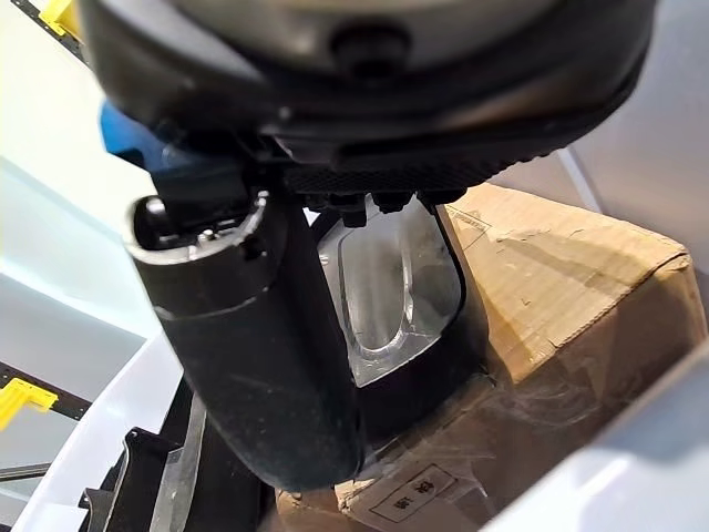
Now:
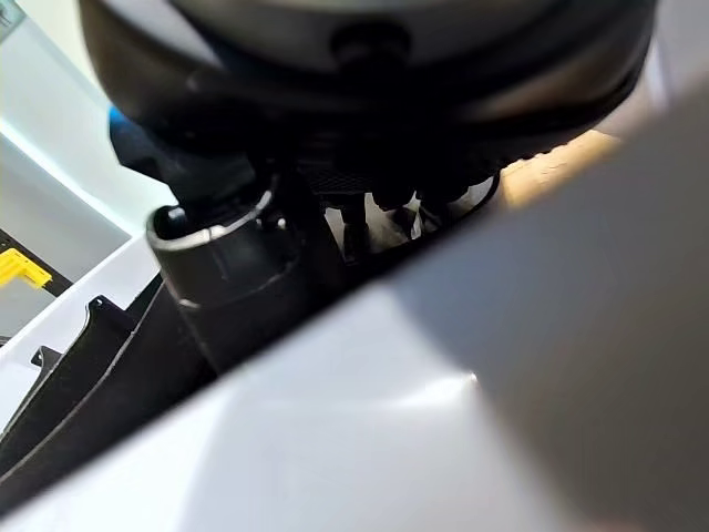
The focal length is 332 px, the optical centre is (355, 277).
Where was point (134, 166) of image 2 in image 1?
on the gripper
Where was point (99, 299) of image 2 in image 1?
[133, 431]
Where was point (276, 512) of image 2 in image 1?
out of view
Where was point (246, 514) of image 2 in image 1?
out of view
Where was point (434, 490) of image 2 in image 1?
out of view
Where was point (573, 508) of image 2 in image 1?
out of view
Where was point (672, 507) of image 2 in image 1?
out of view
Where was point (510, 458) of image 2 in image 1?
out of view
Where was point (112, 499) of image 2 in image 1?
out of view
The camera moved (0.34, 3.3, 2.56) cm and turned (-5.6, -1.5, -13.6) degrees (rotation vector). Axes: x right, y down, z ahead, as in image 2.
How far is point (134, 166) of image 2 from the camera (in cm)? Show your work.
Match in image 1: it moves with the camera, so can't triangulate
Depth by eye ≈ 6.2 cm
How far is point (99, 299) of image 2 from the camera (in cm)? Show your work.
Match in image 1: (133, 431)
Lens distortion: small
Without the rotation = (133, 431) rotated by (5.6, 1.5, 13.6) degrees = (127, 339)
Disparity in y = 339 − 299 = 40 px
Pixels from centre = 339 − 277 = 62 px
Depth = (focal length × move down − pixels from centre × move ahead) ÷ disparity = (332 × 3.3 − 62 × 2.56) ÷ 40 = (1095.6 − 158.72) ÷ 40 = 936.88 ÷ 40 = 23.4 cm
